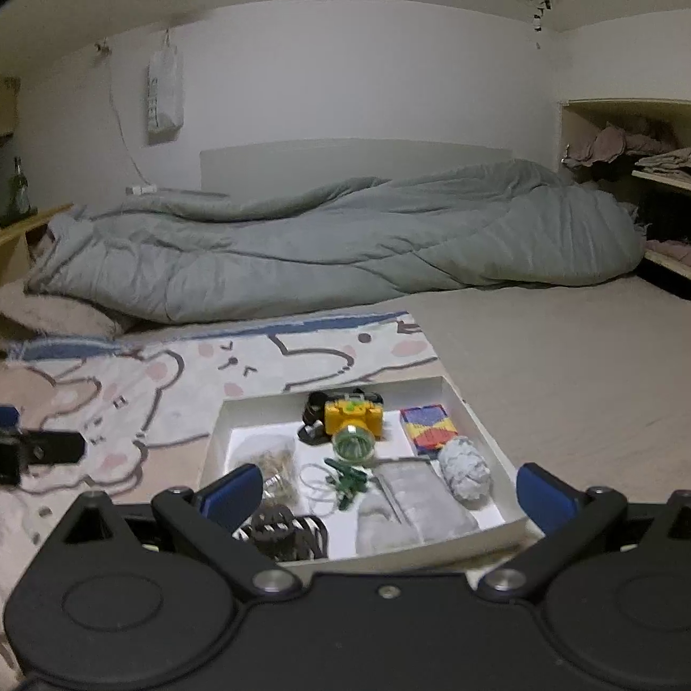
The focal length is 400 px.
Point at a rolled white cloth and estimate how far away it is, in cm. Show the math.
Pixel: (464, 468)
Edge pixels: (446, 483), (486, 462)
Span in pixels = √((486 - 446)² + (483 - 462)²) = 45 px
Actual span ≈ 4.9 cm
Depth = focal length · actual span / span in pixels = 400 · 4.9 / 45 = 43.6 cm
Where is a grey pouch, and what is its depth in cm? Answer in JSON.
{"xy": [411, 504], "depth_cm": 38.1}
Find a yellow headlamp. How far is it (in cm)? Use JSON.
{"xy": [352, 418], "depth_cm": 47.2}
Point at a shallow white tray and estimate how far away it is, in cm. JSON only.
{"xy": [214, 446], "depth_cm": 43.8}
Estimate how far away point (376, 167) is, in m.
1.26
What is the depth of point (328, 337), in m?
0.73
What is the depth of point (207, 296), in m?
0.83
